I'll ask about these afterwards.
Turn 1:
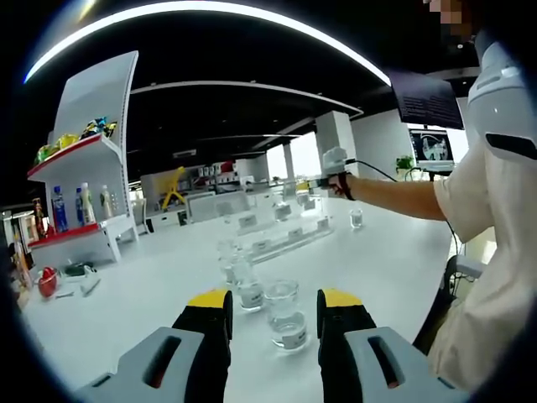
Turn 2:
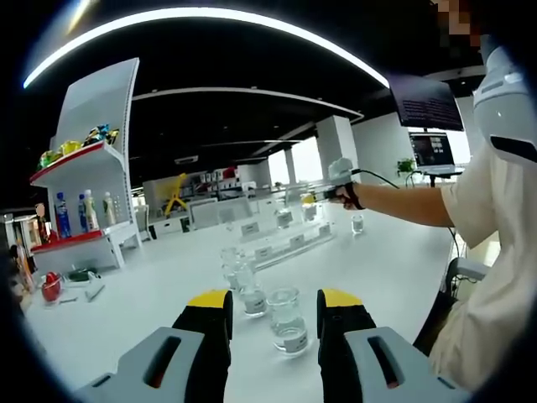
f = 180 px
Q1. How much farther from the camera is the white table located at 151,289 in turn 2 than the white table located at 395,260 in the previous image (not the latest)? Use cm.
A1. 4.6 cm

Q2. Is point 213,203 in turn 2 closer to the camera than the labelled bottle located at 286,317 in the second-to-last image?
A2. Nope

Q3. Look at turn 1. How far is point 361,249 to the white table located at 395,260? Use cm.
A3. Approximately 10.4 cm

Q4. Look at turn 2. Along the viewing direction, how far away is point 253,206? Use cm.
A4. Approximately 274.3 cm

